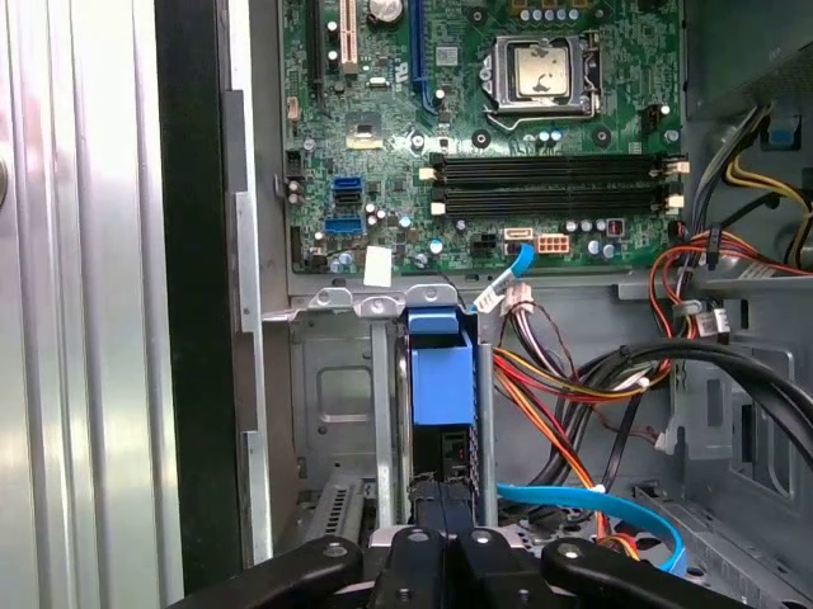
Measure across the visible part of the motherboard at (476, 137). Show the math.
Actual size ~ 24.6 cm
Edges: (286, 137), (680, 137)
Size in the image = 680 - 286 = 394 px
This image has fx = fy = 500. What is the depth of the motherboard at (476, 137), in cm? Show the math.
Depth = focal length * actual size / size in the image = 500 * 24.6 / 394 = 31.2 cm
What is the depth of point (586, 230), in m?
0.306
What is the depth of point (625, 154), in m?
0.309
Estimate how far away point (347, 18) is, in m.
0.301
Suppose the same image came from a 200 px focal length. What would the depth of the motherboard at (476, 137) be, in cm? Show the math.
Depth = focal length * actual size / size in the image = 200 * 24.6 / 394 = 12.5 cm
